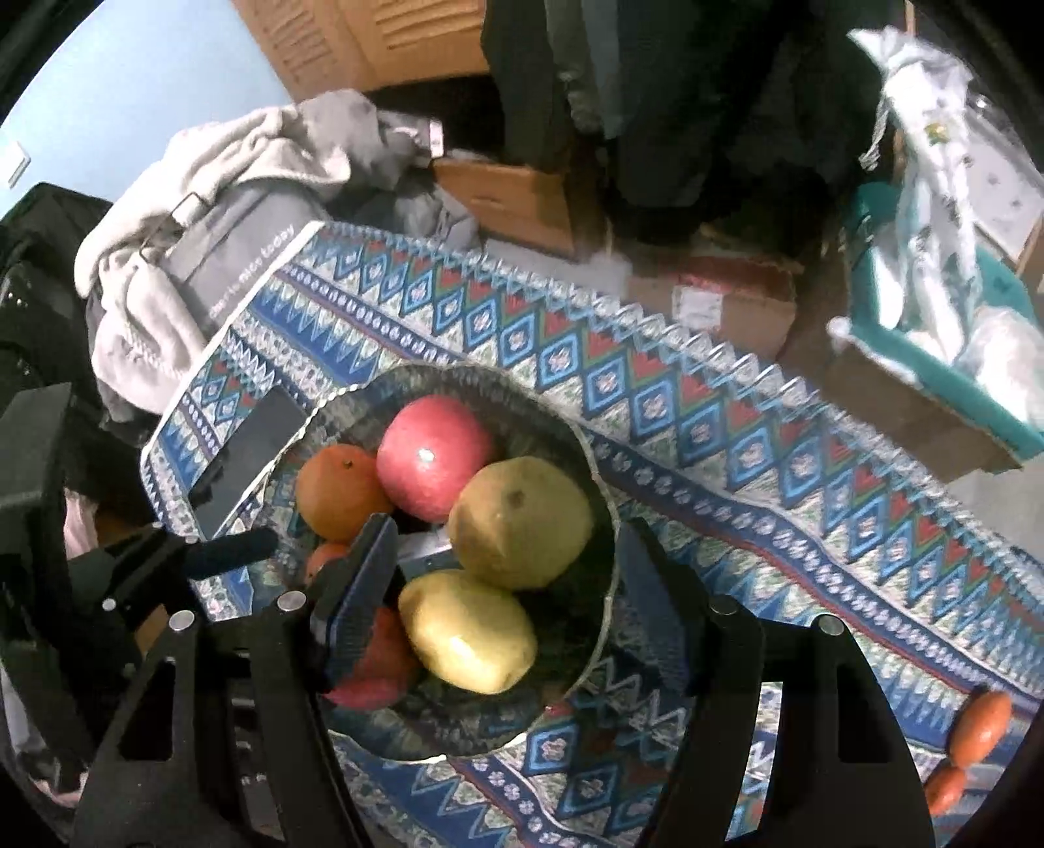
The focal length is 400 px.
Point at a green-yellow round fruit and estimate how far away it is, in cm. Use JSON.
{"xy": [519, 522], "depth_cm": 16.2}
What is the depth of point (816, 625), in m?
0.06
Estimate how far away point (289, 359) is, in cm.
36.2
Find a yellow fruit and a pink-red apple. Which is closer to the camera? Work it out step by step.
Yellow fruit: at (467, 630), depth ≈ 17.0 cm
Pink-red apple: at (434, 457), depth ≈ 20.8 cm
Compare the depths: 17.0 < 20.8
Closer: yellow fruit
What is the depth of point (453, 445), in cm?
21.2
